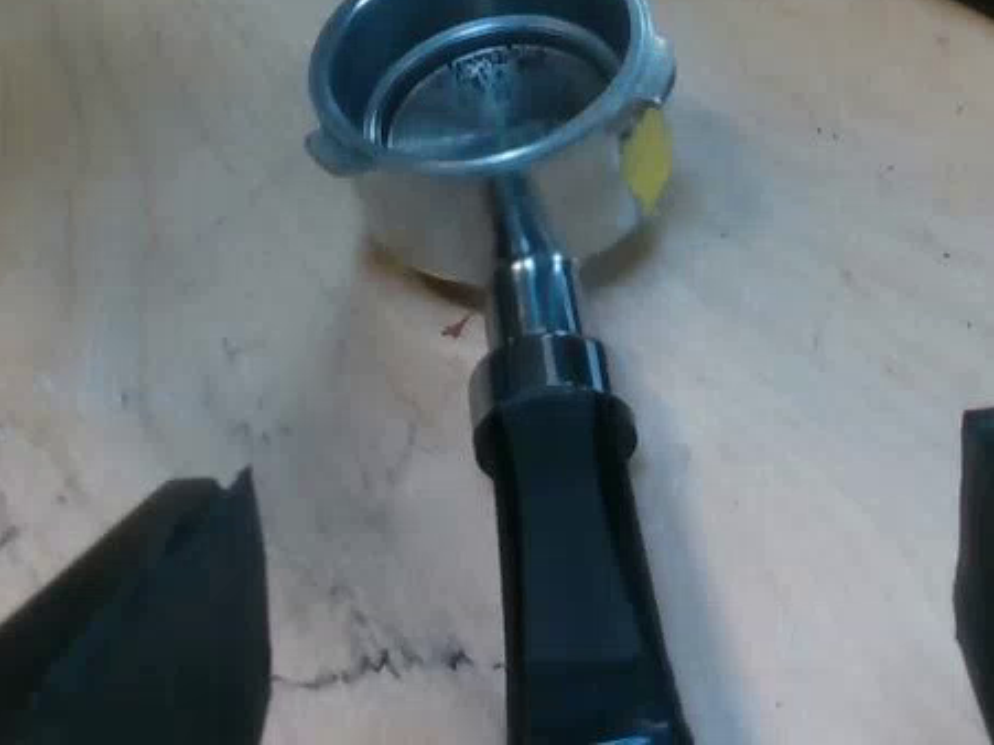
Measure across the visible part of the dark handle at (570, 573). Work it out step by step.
Real size ≈ 2.1 cm
Endpoints: (503, 581), (647, 565)
Size in pixels = sqrt((647 - 503)^2 + (581 - 565)^2) = 145 px
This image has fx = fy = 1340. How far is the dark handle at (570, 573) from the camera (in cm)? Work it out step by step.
Distance = focal length * real size / size in pixels = 1340 * 2.1 / 145 = 19.4 cm
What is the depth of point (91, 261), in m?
0.257
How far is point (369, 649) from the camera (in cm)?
21.0
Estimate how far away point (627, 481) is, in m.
0.201
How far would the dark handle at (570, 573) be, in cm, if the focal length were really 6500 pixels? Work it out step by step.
Distance = focal length * real size / size in pixels = 6500 * 2.1 / 145 = 94.1 cm
